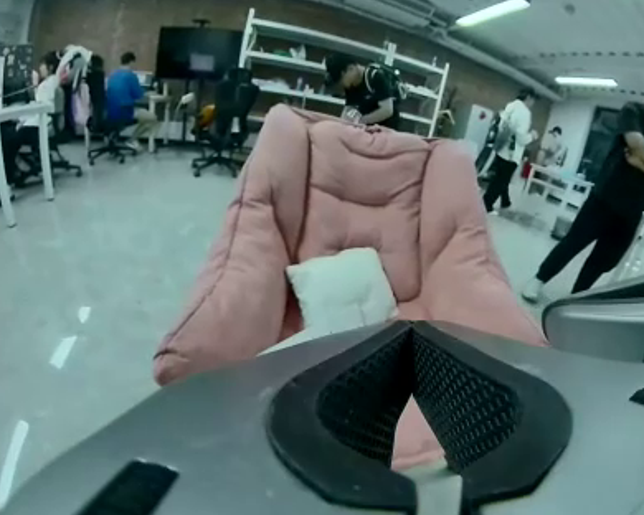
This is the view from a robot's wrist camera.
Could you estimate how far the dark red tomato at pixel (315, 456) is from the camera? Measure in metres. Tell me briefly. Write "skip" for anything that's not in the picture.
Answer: skip
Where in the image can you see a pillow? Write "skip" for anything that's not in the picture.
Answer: (339, 283)
